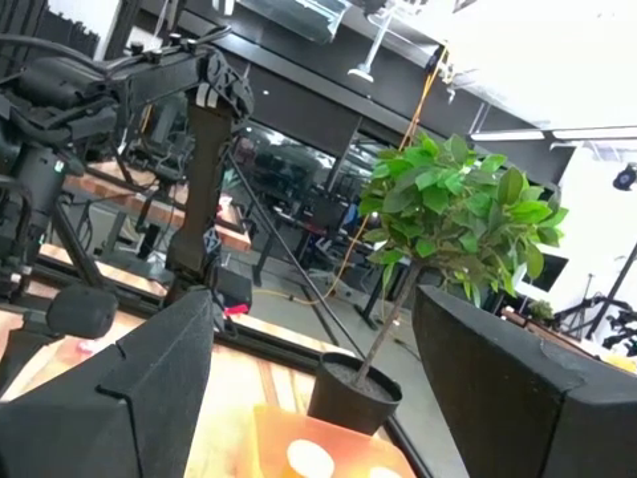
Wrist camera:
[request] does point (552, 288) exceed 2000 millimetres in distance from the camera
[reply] Yes.
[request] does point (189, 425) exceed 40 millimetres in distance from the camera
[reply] Yes.
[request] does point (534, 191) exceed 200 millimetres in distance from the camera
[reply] Yes.
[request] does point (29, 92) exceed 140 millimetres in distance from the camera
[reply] Yes.
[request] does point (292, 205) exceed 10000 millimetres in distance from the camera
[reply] No.
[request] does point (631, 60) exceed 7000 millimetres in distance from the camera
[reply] No.
